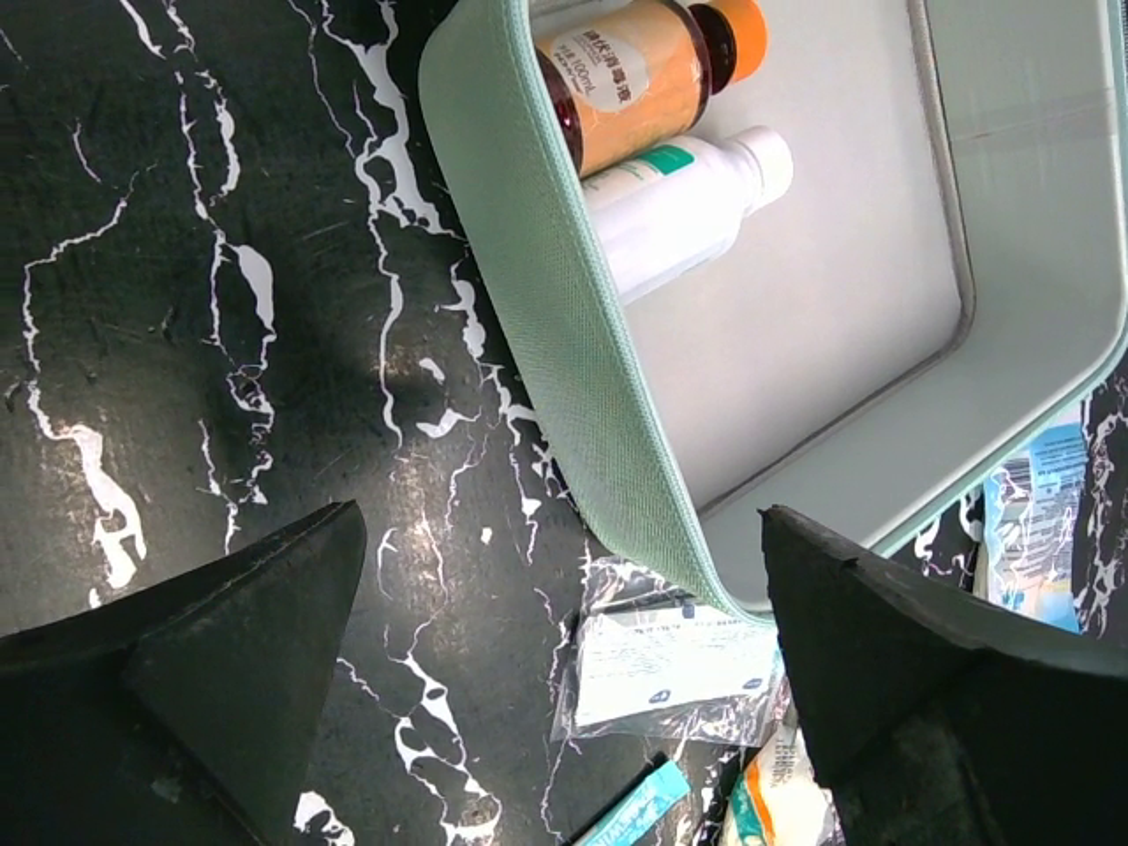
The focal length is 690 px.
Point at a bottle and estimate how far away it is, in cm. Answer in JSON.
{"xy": [667, 210], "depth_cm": 21.9}
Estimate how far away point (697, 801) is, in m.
0.342
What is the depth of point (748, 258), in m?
0.293
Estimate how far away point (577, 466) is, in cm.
25.4
